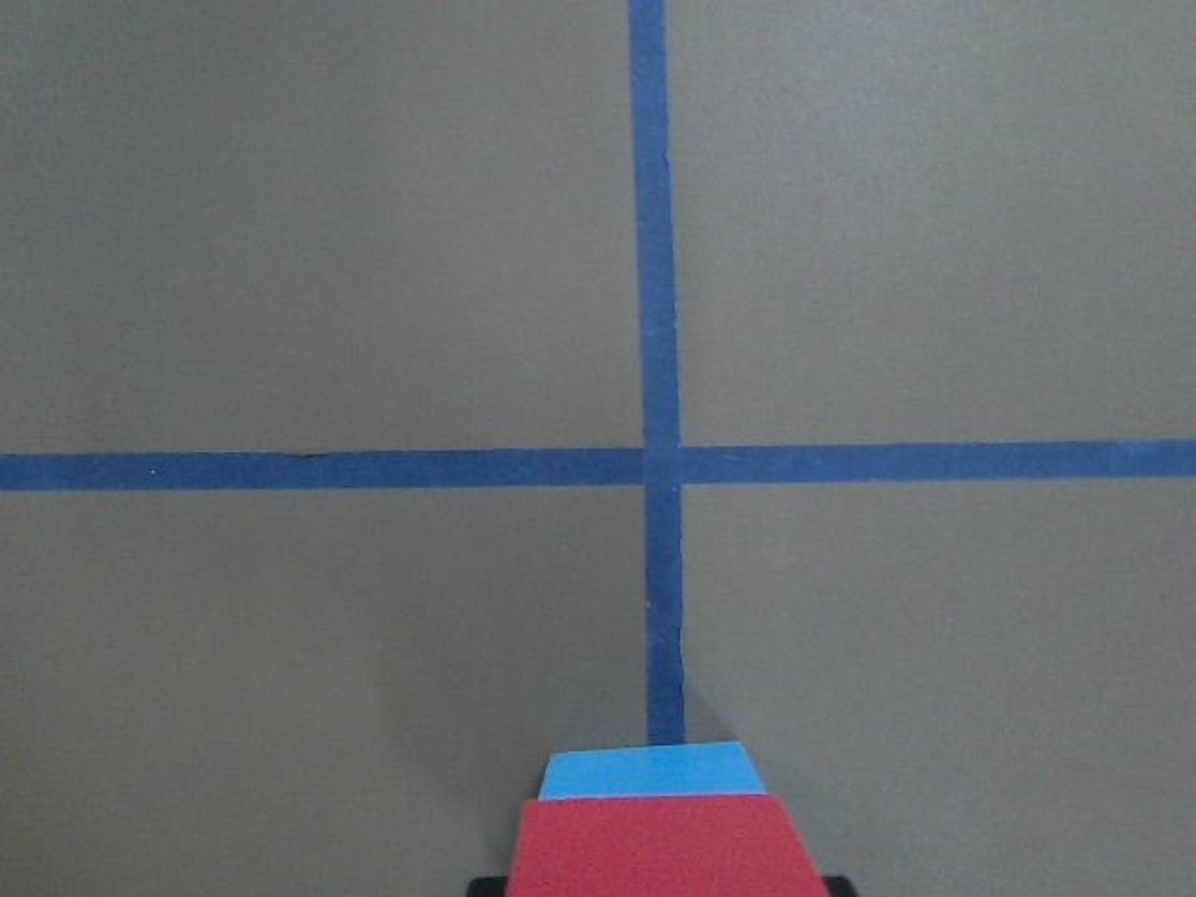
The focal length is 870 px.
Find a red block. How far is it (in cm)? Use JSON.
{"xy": [724, 845], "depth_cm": 15.4}
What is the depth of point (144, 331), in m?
0.24
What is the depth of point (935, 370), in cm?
23.2
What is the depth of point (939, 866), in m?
0.23
